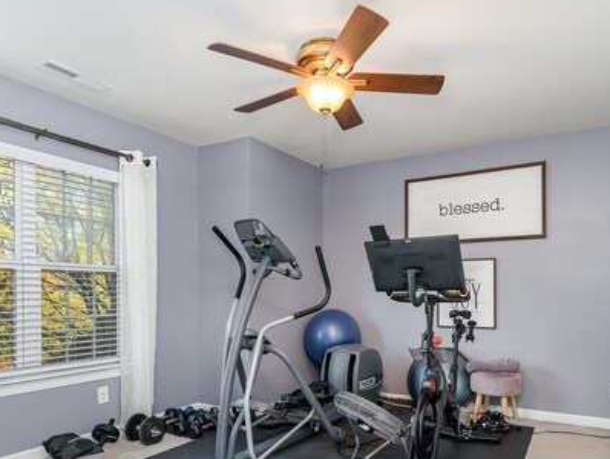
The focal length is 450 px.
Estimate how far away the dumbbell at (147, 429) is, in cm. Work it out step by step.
Edges: (123, 429), (166, 429)
Actual size ≈ 33.3 cm
Size in the image = 166 - 123 = 43 px
Depth = focal length * actual size / size in the image = 450 * 33.3 / 43 = 348.5 cm
